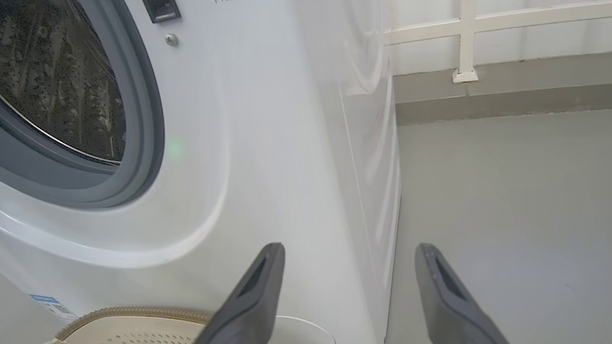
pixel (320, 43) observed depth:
21.5 centimeters
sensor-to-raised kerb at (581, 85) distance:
77.9 centimeters
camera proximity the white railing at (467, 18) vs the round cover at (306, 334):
the round cover
